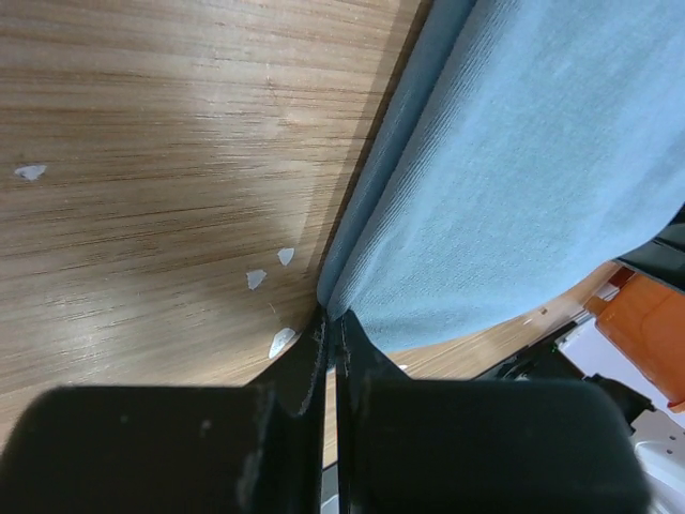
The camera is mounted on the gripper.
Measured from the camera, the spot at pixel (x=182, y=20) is 6.2 centimetres away.
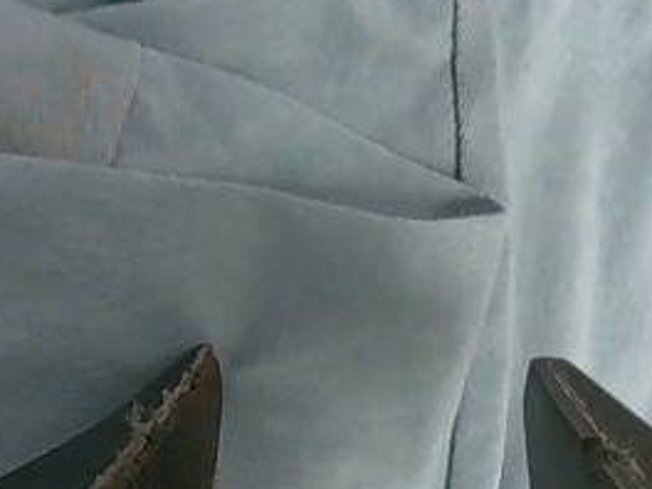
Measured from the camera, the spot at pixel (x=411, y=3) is 16.8 centimetres away.
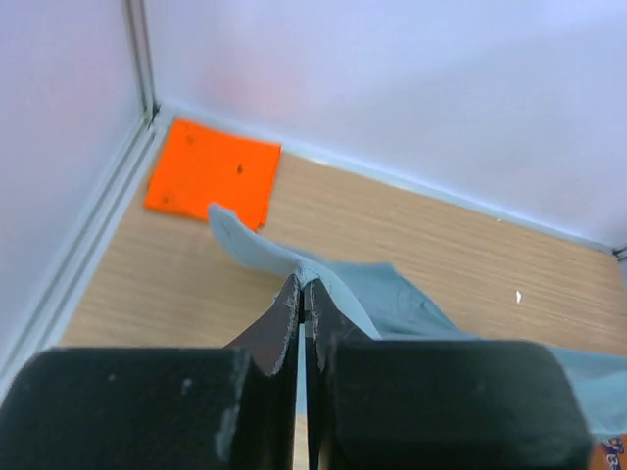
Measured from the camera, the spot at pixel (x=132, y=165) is 73.4 centimetres away.
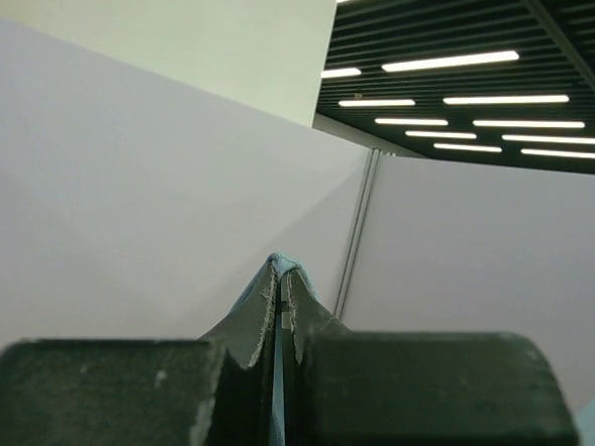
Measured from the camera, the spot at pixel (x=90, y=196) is 75.2 centimetres away.
